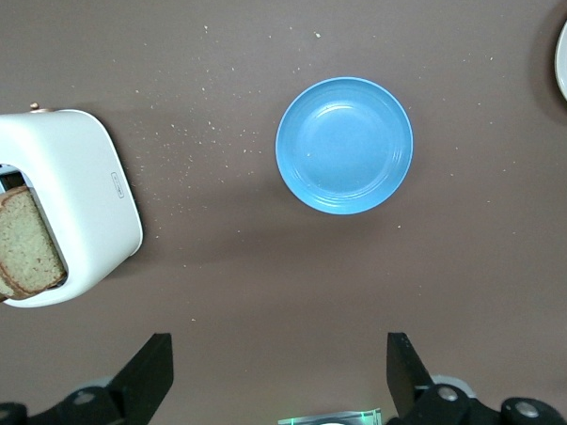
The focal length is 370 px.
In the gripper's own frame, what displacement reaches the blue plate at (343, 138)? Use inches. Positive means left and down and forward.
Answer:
[-2.7, -4.9, 15.2]
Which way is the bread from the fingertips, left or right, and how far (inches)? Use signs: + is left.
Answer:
10.8
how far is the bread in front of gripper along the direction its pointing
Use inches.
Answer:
8.4
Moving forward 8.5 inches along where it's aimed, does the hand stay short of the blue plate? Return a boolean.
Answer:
true
